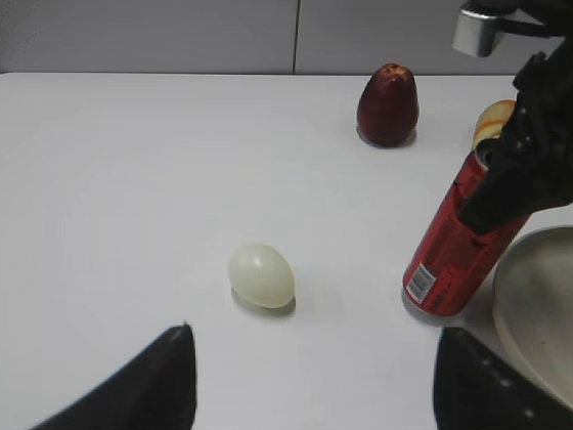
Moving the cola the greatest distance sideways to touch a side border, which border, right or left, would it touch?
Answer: Left
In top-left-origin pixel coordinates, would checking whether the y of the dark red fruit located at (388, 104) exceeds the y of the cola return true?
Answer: No
